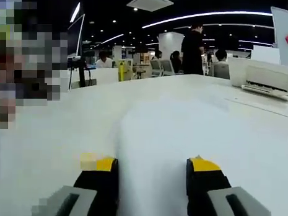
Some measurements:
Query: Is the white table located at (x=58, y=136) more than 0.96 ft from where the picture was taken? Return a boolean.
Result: false
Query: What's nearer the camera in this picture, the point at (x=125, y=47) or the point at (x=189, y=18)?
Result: the point at (x=189, y=18)
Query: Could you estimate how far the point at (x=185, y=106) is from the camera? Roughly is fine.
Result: approximately 1 ft
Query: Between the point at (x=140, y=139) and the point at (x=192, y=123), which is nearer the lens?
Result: the point at (x=140, y=139)
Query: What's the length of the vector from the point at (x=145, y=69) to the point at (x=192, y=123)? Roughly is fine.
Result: approximately 15 ft
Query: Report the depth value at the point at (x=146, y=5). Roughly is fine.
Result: approximately 9 ft
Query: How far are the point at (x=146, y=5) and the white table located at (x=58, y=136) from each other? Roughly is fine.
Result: approximately 12 ft
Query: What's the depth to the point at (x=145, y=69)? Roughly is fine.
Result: approximately 15 ft
